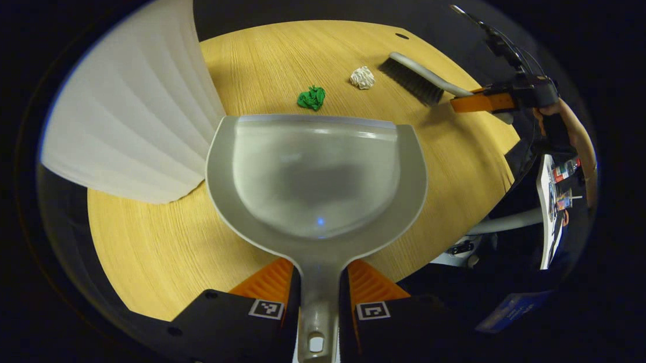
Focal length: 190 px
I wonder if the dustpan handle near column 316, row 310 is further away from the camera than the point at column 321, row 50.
No
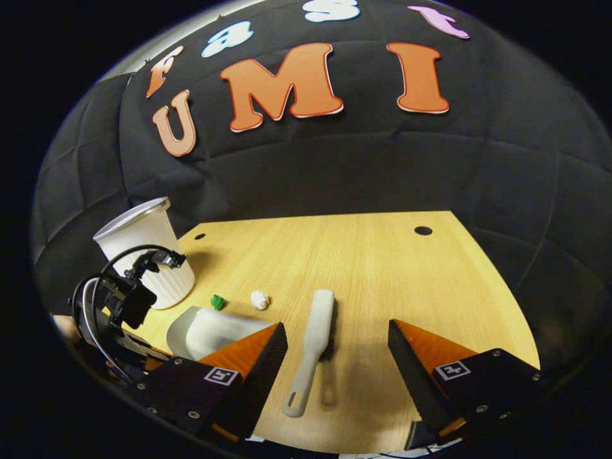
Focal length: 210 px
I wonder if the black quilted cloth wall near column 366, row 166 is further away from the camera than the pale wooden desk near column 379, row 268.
Yes
